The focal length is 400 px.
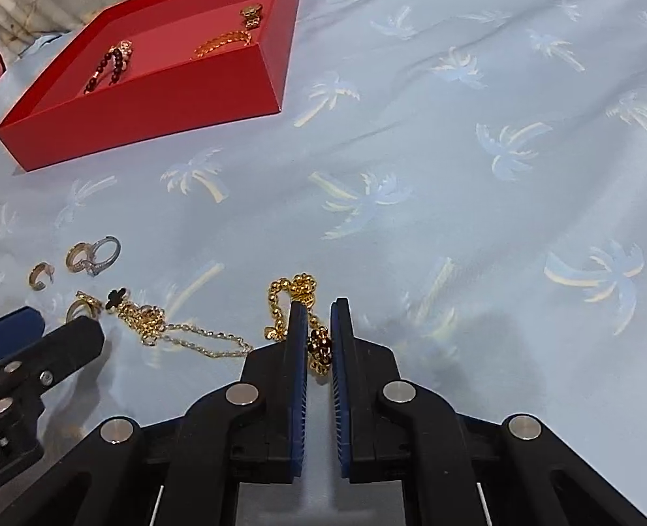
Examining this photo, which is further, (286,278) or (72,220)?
(72,220)

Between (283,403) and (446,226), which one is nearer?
(283,403)

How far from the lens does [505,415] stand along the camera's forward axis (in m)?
0.12

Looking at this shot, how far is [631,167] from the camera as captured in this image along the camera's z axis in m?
0.16

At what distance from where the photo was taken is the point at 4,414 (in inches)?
3.31

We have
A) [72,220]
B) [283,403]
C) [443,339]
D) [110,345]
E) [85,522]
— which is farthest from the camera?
[72,220]

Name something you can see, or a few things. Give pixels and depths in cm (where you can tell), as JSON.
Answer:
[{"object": "blue palm-print cloth", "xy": [514, 90], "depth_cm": 20.8}, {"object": "gold bead chain", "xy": [286, 299]}]

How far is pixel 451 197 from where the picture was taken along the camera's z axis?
17.3 cm

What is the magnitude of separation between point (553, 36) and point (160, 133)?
0.981 ft

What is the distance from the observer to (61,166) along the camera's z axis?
0.26 metres

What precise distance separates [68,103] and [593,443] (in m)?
0.33

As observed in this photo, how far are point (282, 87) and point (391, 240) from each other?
14.2 cm

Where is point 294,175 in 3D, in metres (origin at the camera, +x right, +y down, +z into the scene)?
(-0.015, -0.044, 0.201)

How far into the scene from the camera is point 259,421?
2.97 inches

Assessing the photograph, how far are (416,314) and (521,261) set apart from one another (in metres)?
0.05

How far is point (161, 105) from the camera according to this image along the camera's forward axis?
22.7 centimetres

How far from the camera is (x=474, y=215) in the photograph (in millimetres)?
164

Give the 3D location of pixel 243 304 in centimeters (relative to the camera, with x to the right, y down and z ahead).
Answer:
(-3.2, 1.7, 16.3)
